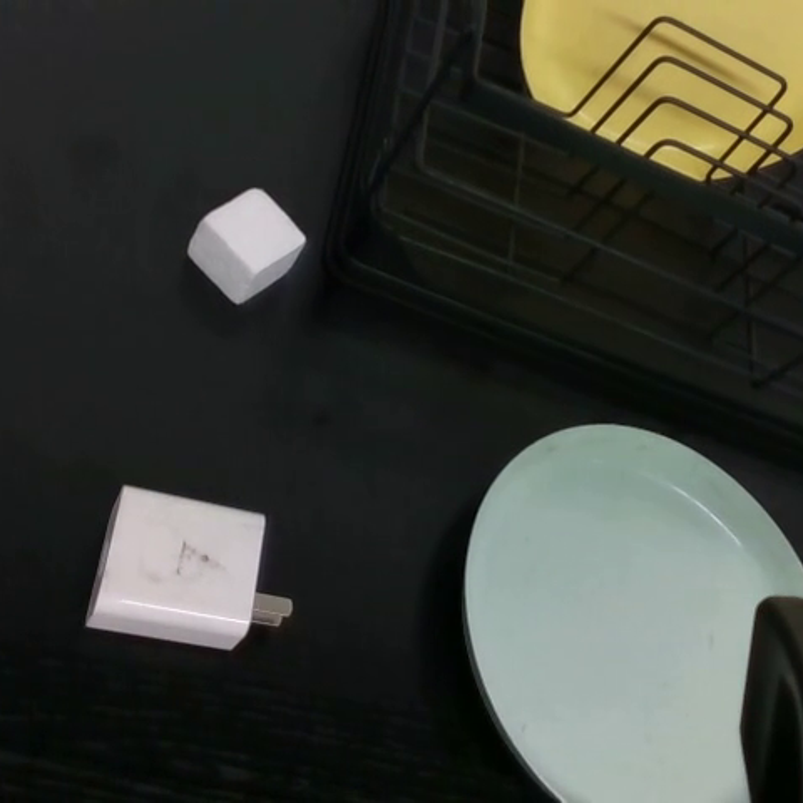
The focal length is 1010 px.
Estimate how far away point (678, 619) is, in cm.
47.2
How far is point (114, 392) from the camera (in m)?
0.418
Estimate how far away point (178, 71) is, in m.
0.519
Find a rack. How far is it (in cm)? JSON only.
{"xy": [783, 305], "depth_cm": 61.4}
